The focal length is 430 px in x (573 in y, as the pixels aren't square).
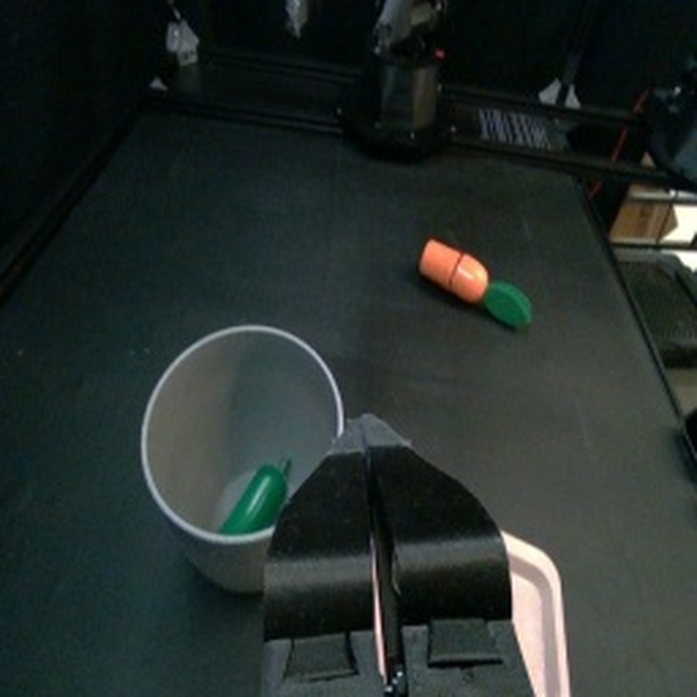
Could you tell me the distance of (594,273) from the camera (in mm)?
605

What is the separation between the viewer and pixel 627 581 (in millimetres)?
368

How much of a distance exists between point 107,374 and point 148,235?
0.648 ft

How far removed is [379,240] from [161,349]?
31.4 centimetres

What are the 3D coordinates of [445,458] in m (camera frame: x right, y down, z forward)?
(0.097, 0.083, 0.427)

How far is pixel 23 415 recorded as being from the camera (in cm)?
42.3

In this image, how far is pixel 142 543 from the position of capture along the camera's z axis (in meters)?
0.356

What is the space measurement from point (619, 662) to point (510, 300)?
11.65 inches

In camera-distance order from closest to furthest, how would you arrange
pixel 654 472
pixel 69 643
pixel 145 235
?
pixel 69 643 < pixel 654 472 < pixel 145 235

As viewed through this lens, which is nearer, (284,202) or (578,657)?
(578,657)

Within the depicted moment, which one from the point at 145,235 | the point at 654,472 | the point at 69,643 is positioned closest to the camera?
the point at 69,643

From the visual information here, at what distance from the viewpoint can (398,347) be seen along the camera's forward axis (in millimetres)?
505

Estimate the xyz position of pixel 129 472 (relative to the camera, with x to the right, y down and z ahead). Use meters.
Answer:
(-0.203, 0.086, 0.393)

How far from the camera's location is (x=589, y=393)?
482 mm

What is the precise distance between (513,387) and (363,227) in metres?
0.281

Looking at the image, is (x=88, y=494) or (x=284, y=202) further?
(x=284, y=202)

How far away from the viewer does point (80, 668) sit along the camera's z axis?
305 millimetres

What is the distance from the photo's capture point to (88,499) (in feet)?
1.234

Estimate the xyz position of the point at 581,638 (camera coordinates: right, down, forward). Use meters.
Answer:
(0.189, 0.176, 0.342)

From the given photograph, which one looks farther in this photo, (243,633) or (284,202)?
(284,202)

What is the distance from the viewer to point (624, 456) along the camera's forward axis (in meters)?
0.438

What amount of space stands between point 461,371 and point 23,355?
49.0 cm

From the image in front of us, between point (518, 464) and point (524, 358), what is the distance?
11.9 centimetres
